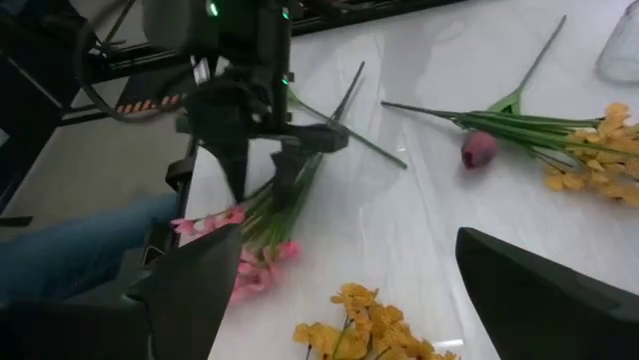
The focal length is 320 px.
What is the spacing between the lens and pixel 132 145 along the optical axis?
1.701 m

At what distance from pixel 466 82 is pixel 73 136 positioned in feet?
7.192

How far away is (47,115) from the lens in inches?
77.91

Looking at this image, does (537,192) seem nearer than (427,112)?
Yes

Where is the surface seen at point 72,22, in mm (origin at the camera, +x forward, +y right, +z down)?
(540, -421, -269)

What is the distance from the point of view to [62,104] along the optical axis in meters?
2.095

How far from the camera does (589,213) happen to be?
29.9 centimetres

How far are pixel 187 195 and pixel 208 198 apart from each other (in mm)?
34

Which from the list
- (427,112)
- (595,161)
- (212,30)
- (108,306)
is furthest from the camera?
(427,112)

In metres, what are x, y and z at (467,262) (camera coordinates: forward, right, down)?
(0.099, 0.045, 0.025)

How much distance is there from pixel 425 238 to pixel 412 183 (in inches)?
2.60

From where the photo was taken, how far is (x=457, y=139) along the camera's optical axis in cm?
37.5

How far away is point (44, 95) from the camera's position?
1984 millimetres

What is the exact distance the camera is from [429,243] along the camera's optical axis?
310mm

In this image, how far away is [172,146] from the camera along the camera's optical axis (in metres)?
1.633

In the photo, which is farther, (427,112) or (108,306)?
(427,112)

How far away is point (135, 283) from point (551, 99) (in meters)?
0.466

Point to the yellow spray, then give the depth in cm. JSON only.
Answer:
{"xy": [369, 330], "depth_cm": 25.3}
